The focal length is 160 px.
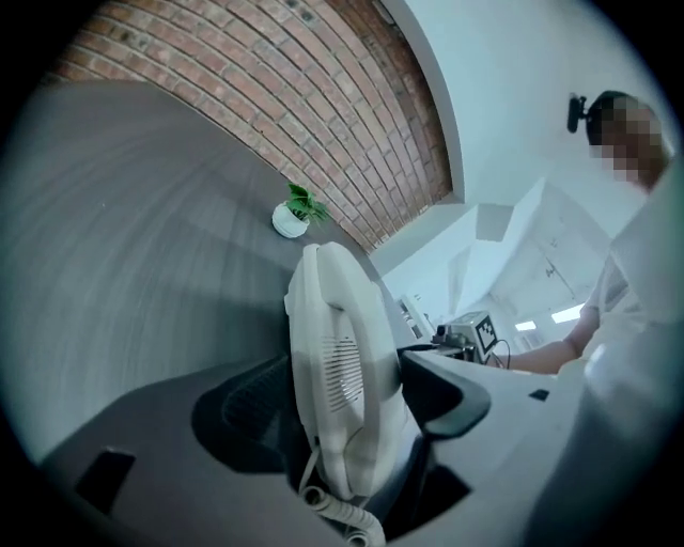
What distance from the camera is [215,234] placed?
0.470 ft

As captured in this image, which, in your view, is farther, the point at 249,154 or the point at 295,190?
the point at 249,154

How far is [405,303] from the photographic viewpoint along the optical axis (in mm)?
1595

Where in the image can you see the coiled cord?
(337, 513)

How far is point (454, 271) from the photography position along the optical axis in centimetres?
181.8

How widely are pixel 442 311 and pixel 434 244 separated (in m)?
3.411

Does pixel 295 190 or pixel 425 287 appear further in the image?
pixel 425 287

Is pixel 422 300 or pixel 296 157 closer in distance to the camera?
pixel 296 157

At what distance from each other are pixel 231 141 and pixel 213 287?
491mm

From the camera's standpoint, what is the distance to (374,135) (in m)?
0.501

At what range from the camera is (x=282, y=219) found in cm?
23.2

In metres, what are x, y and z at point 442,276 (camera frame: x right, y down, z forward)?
(1.219, 0.011, 1.764)

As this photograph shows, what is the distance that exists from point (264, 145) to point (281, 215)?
424 mm

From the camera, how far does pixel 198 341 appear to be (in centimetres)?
8.2

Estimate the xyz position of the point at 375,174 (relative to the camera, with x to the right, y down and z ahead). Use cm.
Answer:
(14.8, -44.7, 63.8)

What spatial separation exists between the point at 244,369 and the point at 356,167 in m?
0.726

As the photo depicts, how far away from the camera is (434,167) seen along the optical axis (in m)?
0.676

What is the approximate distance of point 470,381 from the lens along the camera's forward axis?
4.3cm
